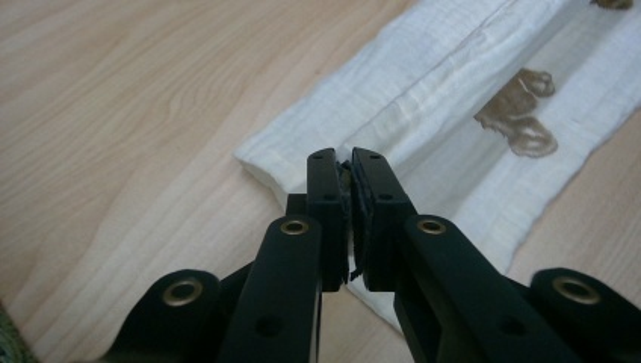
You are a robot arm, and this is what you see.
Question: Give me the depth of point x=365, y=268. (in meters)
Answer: About 0.086 m from the camera.

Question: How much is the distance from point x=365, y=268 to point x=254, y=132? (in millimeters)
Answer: It's about 126 mm.

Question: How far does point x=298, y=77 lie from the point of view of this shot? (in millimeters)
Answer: Depth: 207 mm.

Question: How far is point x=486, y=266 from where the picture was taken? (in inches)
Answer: It's about 2.4 in away.

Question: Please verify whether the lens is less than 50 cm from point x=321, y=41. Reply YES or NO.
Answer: YES

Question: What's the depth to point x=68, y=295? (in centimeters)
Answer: About 15.4 cm.

